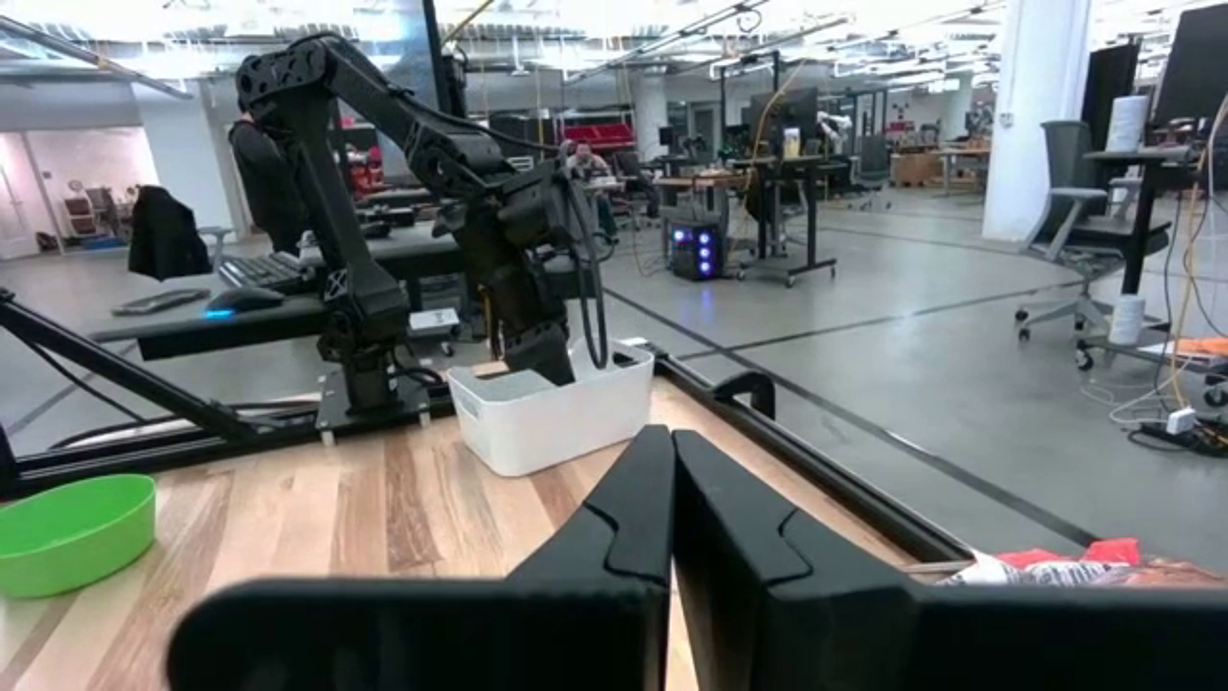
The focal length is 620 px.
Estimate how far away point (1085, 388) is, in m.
2.755
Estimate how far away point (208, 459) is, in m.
0.673
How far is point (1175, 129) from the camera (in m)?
2.594
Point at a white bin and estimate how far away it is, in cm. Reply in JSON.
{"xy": [534, 423], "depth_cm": 56.9}
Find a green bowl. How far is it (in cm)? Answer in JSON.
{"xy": [52, 559], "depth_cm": 45.4}
